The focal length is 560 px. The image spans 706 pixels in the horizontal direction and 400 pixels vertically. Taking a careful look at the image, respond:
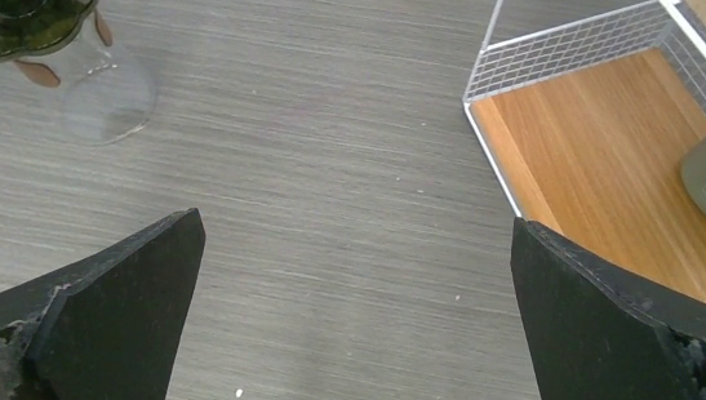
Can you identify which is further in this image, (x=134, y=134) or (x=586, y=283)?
(x=134, y=134)

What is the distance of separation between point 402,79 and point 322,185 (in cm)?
12.7

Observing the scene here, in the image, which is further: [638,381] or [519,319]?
[519,319]

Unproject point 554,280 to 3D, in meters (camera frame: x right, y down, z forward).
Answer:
(0.042, 0.017, 0.116)

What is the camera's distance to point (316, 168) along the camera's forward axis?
18.61 inches

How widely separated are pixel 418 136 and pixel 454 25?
12.9cm

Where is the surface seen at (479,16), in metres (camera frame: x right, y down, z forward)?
(0.124, -0.180, 0.533)

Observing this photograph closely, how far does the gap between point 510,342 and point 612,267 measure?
33.0cm

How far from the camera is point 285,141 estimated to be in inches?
19.00

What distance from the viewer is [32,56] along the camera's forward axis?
35.9 centimetres

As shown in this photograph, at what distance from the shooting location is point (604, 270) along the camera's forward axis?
0.10 metres

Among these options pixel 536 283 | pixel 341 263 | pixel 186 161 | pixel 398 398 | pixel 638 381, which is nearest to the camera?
pixel 638 381

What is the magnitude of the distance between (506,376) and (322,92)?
0.919 feet

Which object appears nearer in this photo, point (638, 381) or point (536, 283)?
point (638, 381)

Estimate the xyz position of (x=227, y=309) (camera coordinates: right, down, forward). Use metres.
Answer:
(-0.094, 0.082, 0.429)

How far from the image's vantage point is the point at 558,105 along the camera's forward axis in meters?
0.48

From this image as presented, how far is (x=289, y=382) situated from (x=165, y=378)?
0.29m

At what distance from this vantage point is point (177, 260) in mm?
136

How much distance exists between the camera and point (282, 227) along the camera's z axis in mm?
453

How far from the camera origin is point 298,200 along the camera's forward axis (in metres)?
0.46

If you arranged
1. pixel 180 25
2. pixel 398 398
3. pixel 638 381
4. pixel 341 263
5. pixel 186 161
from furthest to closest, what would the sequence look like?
1. pixel 180 25
2. pixel 186 161
3. pixel 341 263
4. pixel 398 398
5. pixel 638 381

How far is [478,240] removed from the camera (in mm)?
446

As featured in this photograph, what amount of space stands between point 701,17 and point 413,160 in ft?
0.89
